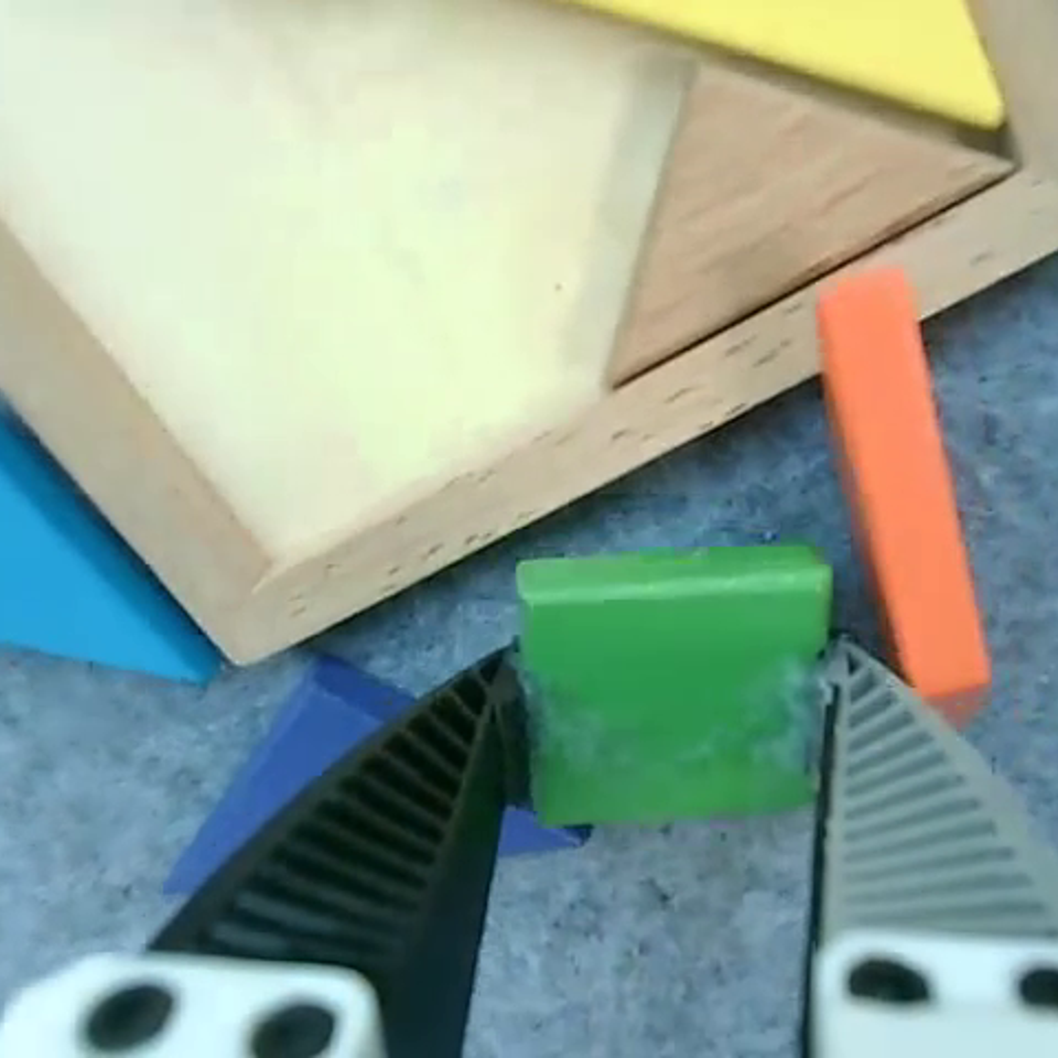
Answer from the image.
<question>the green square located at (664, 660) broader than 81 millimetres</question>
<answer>no</answer>
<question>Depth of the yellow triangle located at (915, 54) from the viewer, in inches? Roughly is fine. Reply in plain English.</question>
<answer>Looking through the camera, the yellow triangle located at (915, 54) is about 4 inches away.</answer>
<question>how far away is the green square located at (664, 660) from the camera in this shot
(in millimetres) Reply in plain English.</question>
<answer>Relative to the camera, the green square located at (664, 660) sits at a depth of 117 millimetres.</answer>
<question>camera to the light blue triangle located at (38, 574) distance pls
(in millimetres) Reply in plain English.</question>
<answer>From the lens, the light blue triangle located at (38, 574) is about 124 millimetres away.</answer>
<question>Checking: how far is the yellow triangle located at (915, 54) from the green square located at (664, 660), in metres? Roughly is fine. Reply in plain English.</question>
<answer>A straight line from the yellow triangle located at (915, 54) to the green square located at (664, 660) would be 0.07 metres long.</answer>
